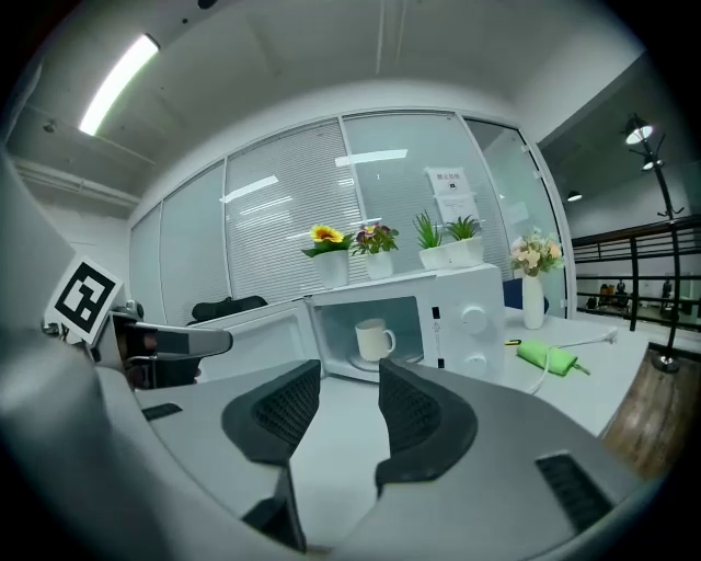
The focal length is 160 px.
Input: Please report the distance between the lens and the point at (372, 385). (Unit: millimetres) Answer in JSON.
Output: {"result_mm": 367}
Input: Measure how far the point at (334, 157) and the point at (256, 266) are from each other. (Unit: millimetres) Answer in JSON.
Output: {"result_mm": 986}
Input: Figure out the depth difference between the point at (200, 252) and the closer point at (362, 398)
(Unit: millimetres) Answer in JSON.
Output: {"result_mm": 805}
